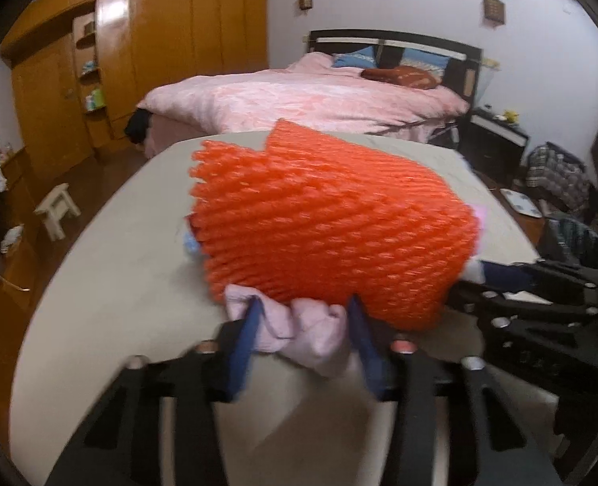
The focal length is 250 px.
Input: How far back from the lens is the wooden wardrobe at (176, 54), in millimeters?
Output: The depth is 1951 mm.
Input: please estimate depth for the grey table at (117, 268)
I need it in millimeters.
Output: Maybe 183 mm.
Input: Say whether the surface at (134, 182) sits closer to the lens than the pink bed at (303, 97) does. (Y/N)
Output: Y
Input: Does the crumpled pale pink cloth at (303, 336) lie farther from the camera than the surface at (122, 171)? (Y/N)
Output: N
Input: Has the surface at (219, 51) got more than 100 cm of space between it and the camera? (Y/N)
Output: Y
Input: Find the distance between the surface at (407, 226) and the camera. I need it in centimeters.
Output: Around 8.8 cm.
